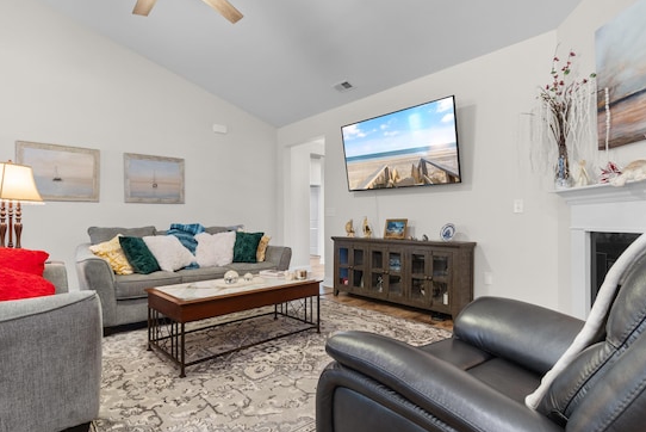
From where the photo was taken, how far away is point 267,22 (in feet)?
11.3

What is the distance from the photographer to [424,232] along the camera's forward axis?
387cm

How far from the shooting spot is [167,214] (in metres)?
4.54

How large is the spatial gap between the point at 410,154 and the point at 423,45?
1.06 meters

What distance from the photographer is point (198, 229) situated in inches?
164

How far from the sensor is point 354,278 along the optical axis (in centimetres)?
420

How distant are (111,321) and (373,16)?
3.50 metres

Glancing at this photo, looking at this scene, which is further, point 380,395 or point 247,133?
point 247,133

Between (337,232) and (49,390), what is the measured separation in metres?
3.80

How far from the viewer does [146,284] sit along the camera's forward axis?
2.89 metres

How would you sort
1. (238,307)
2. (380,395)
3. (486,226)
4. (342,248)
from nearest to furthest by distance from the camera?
(380,395), (238,307), (486,226), (342,248)

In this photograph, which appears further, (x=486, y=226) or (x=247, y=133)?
(x=247, y=133)

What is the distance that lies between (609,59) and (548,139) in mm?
724

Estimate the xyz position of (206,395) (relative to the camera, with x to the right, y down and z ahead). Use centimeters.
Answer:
(-63, 97, 183)

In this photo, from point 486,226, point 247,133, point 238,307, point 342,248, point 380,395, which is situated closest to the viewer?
point 380,395

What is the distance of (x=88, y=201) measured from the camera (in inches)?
155

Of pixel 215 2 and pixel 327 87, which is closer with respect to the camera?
pixel 215 2

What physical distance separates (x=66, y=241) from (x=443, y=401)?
174 inches

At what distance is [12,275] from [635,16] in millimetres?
3704

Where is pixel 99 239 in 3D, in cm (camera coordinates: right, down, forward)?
(-233, 24, 341)

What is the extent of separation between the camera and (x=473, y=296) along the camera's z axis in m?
3.43

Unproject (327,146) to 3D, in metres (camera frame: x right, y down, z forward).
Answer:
(0.05, -1.01, 4.97)

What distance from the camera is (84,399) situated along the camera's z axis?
1.39 metres
